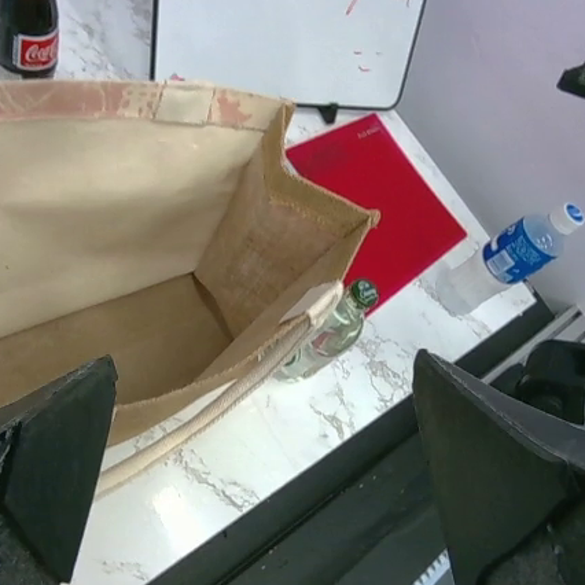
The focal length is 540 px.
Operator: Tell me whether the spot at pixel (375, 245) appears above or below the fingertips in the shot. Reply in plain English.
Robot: In the shot, the spot at pixel (375, 245) is above the fingertips.
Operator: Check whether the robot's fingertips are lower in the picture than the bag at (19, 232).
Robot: Yes.
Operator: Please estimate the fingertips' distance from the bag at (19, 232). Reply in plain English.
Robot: Right now, the bag is 33.7 cm from the gripper tips.
